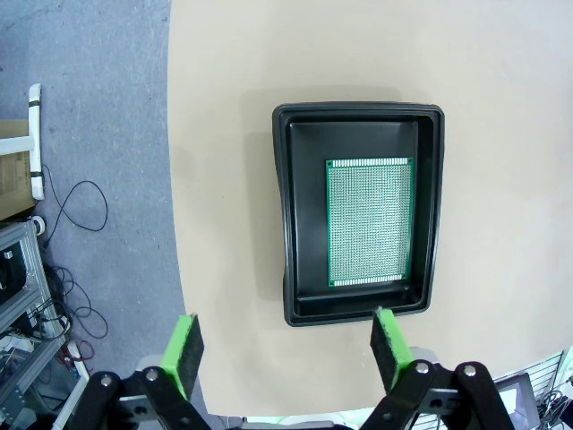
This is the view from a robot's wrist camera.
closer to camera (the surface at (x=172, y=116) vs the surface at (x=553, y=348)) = the surface at (x=172, y=116)
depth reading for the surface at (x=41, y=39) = 905mm
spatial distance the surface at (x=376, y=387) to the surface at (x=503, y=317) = 187mm
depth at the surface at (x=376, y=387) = 350mm
